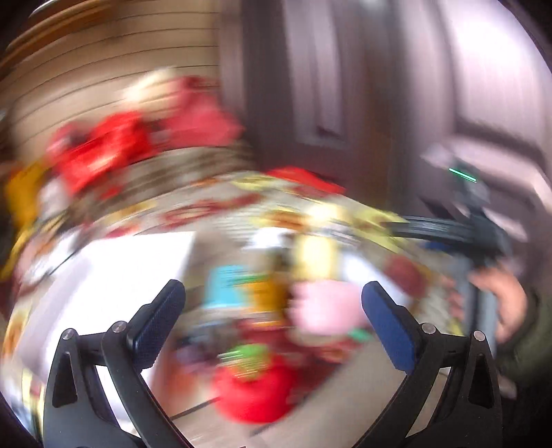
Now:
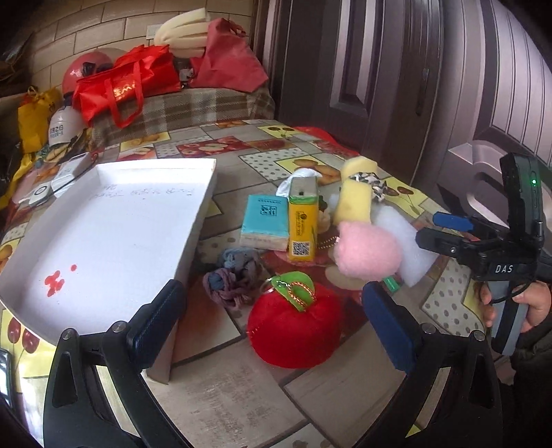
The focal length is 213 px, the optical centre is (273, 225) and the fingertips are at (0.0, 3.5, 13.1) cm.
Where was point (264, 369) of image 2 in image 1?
[237, 424]
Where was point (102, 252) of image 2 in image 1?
[101, 320]
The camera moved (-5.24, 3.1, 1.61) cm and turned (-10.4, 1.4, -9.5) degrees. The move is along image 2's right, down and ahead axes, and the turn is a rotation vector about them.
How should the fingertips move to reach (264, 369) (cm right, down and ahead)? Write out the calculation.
Match in image 1: (237, 424)
Lens distortion: too large to triangulate
Estimated depth ≈ 12.9 cm
Right of the camera ≈ -0.6 cm
Down from the camera ≈ 10.5 cm
From the fingertips = (right, down, depth) - fingertips = (-0.6, 10.5, 12.9) - (0.0, 3.5, 13.1) = (-0.6, 7.0, -0.2) cm
Is that point where the fingertips would close? no
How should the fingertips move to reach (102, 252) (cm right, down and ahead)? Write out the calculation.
Match in image 1: (101, 320)
Lens distortion: too large to triangulate
Estimated depth ≈ 18.7 cm
Right of the camera ≈ -19.8 cm
Down from the camera ≈ 3.1 cm
From the fingertips = (right, down, depth) - fingertips = (-19.8, 3.1, 18.7) - (0.0, 3.5, 13.1) = (-19.8, -0.4, 5.6) cm
Is that point where the fingertips would close? no
